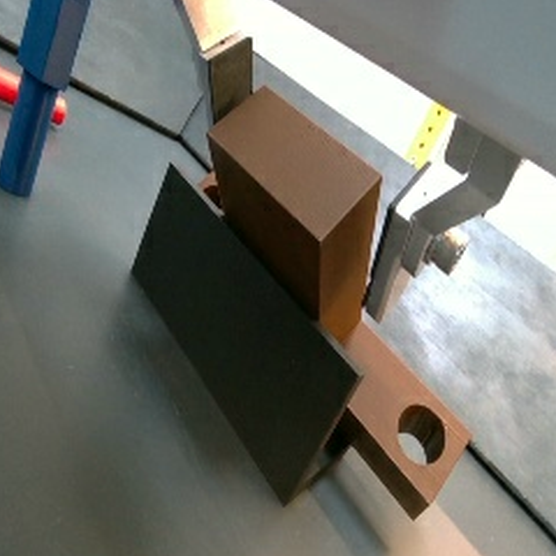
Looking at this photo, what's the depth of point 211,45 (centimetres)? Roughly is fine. Roughly 18 cm from the viewpoint.
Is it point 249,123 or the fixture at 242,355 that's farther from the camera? Farther: point 249,123
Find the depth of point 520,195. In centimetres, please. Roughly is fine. About 50 cm from the camera.
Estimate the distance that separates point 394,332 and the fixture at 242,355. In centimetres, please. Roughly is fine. Roughly 25 cm in a straight line.
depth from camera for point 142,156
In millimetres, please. 357 mm.
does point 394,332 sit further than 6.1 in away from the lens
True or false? true
